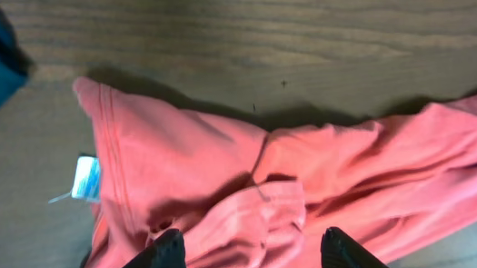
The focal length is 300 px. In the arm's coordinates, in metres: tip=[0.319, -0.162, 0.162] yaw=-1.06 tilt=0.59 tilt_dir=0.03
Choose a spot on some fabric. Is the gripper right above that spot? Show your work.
Fabric: pixel (395, 178)
Going straight down, the gripper lands at: (199, 191)
Error right in the image ≈ 0.199 m
Error up in the image ≈ 0.007 m
Image right, in the arm's axes = (cos(yaw), sin(yaw)) = (cos(-1.06), sin(-1.06)) = (0.489, -0.872)
Image up, in the arm's axes = (-sin(yaw), cos(yaw)) = (0.872, 0.489)
Move = error right * image right + error up * image up = 0.199 * (0.489, -0.872) + 0.007 * (0.872, 0.489) = (0.103, -0.170) m
New position = tip + move = (0.319, -0.162) + (0.103, -0.170) = (0.422, -0.332) m
Length of the move = sqrt(0.103^2 + (-0.170)^2) = 0.199 m
Lined up (within 0.02 m)? 0.199 >= 0.02, so no
